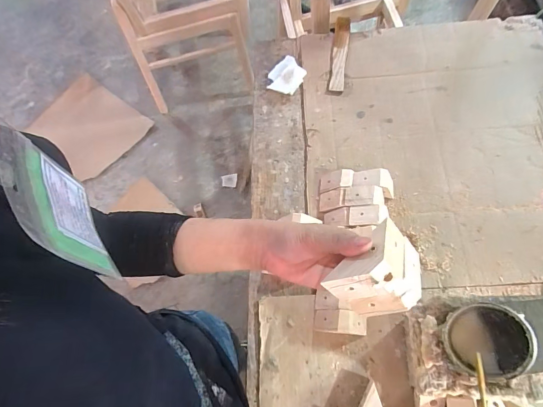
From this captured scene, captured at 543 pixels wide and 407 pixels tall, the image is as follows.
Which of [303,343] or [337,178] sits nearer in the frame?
[303,343]

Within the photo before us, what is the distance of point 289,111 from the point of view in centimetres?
74.0

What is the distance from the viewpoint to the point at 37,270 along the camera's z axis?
18.3 cm

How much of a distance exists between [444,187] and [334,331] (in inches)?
13.48

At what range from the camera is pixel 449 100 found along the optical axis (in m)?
0.71

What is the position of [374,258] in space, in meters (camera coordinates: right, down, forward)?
(0.086, 0.046, 0.269)

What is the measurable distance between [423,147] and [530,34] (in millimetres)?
411

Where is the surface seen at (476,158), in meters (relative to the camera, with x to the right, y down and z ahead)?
(0.402, -0.086, 0.643)

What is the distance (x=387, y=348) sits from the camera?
1.684 ft

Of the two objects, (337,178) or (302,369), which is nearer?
(302,369)

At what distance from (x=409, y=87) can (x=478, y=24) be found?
25.6cm

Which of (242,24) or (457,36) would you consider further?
(242,24)

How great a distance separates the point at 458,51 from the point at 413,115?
0.22m

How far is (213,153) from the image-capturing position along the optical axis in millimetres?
1734

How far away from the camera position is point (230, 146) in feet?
5.68

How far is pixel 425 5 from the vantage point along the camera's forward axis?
7.265 feet

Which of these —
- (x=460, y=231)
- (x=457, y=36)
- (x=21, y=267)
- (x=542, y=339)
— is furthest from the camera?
(x=457, y=36)

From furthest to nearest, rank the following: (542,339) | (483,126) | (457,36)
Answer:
(457,36)
(483,126)
(542,339)

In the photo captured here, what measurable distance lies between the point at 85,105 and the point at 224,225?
6.559 feet

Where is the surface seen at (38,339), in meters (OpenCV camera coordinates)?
(-0.125, 0.074, 0.180)

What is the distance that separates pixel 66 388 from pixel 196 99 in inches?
77.39

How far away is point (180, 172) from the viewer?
1746mm

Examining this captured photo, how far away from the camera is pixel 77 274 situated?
19.9 cm
